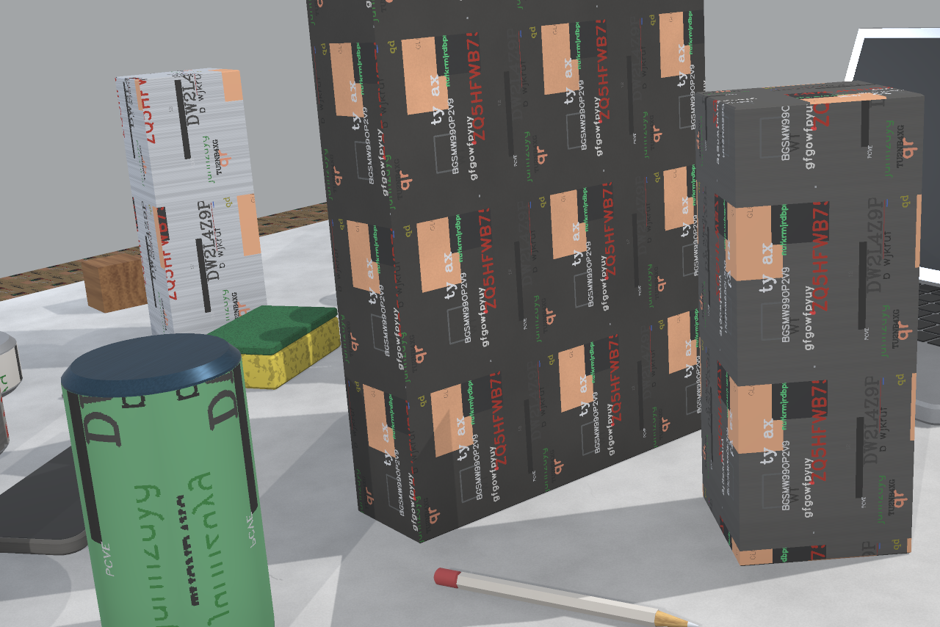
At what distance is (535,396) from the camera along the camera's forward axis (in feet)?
1.917

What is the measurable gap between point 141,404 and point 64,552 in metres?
0.186

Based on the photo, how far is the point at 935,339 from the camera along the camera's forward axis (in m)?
0.753

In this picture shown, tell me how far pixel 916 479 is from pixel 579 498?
16.4 centimetres

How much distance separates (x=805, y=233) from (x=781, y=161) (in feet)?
0.101

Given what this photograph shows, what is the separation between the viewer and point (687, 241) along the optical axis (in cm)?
63.4

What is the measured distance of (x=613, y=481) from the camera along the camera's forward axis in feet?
1.996

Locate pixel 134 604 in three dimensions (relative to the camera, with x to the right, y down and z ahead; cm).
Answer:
(-12.4, 10.7, 44.1)

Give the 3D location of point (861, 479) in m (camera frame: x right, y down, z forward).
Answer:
(0.164, 0.070, 0.503)

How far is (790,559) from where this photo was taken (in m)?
0.511

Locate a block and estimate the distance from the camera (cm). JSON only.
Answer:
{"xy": [114, 283], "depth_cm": 102.6}

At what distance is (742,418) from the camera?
49.4 centimetres

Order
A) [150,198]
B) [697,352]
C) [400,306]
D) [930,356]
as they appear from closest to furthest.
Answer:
[400,306]
[697,352]
[930,356]
[150,198]

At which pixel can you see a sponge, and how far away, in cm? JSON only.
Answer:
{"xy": [281, 341], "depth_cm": 79.3}

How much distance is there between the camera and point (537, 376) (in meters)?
0.583

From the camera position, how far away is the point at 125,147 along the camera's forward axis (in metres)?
0.886

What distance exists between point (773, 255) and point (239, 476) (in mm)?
225

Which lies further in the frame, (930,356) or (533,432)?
(930,356)

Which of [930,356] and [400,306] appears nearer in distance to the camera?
[400,306]
